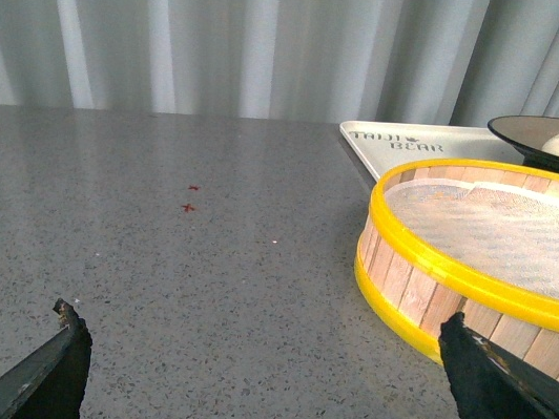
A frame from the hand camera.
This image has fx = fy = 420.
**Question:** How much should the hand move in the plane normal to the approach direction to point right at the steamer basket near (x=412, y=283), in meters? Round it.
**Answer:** 0.10 to the right, then 0.07 down

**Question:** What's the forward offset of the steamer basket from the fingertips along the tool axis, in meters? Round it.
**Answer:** 0.13

